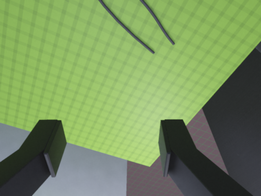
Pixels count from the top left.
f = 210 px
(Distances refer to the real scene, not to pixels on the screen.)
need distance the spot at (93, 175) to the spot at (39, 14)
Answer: roughly 50.6 cm
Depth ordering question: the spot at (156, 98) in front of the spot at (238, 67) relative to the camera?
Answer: yes
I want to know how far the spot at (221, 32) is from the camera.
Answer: roughly 33.3 cm
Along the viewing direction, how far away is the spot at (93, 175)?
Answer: roughly 66.2 cm
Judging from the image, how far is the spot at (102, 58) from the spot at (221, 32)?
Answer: roughly 20.0 cm
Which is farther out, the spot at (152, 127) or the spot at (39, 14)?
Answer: the spot at (152, 127)
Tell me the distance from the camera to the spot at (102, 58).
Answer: roughly 36.3 cm
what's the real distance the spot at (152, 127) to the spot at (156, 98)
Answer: roughly 8.3 cm
